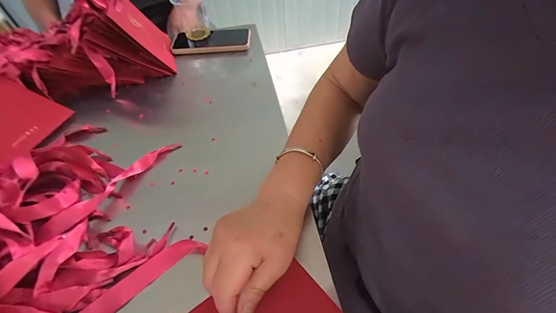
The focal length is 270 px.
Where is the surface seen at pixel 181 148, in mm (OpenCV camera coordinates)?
(-144, -13, 408)

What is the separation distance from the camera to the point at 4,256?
27.5cm

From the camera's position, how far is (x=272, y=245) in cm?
24.0

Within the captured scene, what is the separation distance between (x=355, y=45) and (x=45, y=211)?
387 millimetres

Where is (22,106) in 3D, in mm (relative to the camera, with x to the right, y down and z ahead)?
(-419, -82, 448)

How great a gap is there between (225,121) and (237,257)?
0.883ft

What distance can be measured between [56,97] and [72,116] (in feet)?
0.19

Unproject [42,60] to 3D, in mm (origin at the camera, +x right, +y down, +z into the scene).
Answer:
(-390, -160, 453)

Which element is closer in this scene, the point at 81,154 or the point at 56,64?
the point at 81,154

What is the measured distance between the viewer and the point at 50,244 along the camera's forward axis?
28.6 cm

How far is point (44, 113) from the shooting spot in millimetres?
454

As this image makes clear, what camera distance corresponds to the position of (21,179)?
0.35 m

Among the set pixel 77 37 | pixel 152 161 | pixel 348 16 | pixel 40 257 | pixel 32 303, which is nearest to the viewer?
pixel 32 303

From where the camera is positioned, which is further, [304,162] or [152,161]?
[152,161]

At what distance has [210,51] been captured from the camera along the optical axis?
56.4 cm

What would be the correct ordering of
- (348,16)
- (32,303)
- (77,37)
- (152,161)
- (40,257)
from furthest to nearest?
(348,16), (77,37), (152,161), (40,257), (32,303)

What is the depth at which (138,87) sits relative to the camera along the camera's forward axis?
1.656 feet

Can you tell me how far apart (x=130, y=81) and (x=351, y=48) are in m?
0.41

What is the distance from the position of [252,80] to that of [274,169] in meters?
0.25

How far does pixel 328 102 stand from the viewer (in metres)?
0.33

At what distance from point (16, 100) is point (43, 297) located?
360 millimetres

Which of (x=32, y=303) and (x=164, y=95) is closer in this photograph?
(x=32, y=303)

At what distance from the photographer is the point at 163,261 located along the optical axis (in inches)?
11.26
